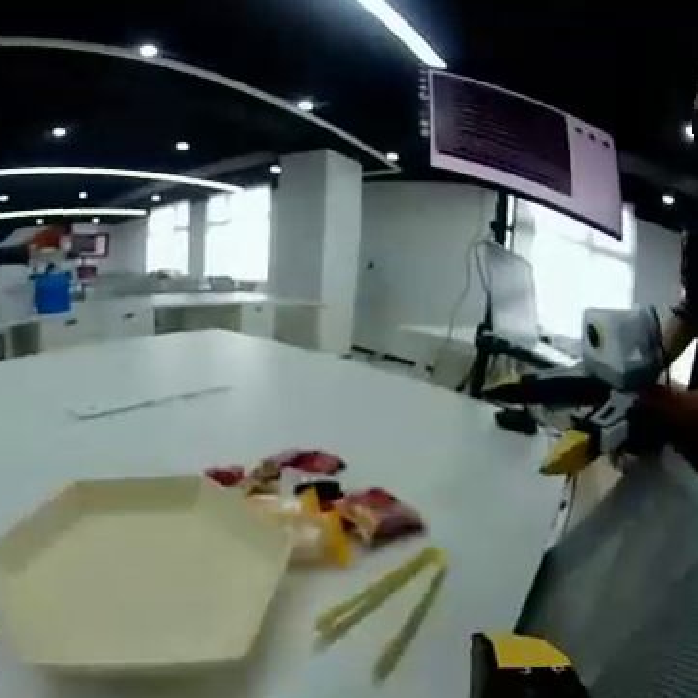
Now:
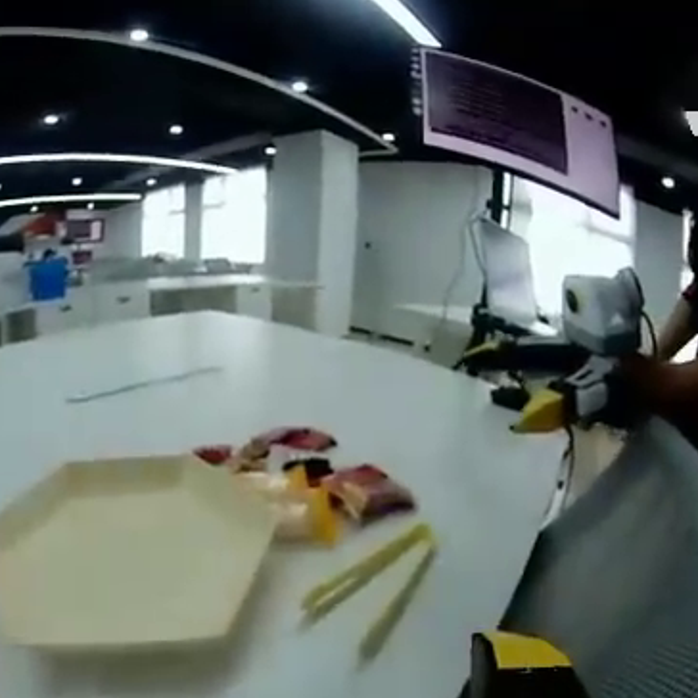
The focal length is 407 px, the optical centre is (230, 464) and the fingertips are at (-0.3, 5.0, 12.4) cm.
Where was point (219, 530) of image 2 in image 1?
[234, 553]
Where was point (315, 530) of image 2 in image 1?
[328, 552]
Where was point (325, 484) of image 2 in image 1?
[336, 507]
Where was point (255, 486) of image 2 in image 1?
[269, 508]
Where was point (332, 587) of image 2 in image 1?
[346, 609]
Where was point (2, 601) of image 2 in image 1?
[14, 620]
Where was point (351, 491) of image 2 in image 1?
[363, 515]
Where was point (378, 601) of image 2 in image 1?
[391, 623]
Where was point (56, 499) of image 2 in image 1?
[67, 518]
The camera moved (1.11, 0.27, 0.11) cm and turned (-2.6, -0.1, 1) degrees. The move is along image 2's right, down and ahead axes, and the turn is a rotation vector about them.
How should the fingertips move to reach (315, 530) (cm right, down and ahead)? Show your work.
In image 1: (328, 552)
Lens distortion: too large to triangulate
Depth ~ 30.4 cm
Right of the camera ~ 6.5 cm
Down from the camera ~ 5.0 cm
Offset = (right, down, depth) - fingertips = (6.5, 5.0, 30.4) - (-0.3, 5.0, 12.4) = (6.8, 0.0, 18.0) cm
Between the fingers? no
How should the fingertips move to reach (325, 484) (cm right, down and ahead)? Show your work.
In image 1: (336, 507)
Lens distortion: too large to triangulate
Depth ~ 35.4 cm
Right of the camera = (x - centre x) * depth / focal length = (325 - 230) * 35.4 / 407 = 8.3 cm
Down from the camera = (y - centre y) * depth / focal length = (484 - 464) * 35.4 / 407 = 1.7 cm
Offset = (right, down, depth) - fingertips = (8.3, 1.7, 35.4) - (-0.3, 5.0, 12.4) = (8.6, -3.3, 23.0) cm
Between the fingers? no
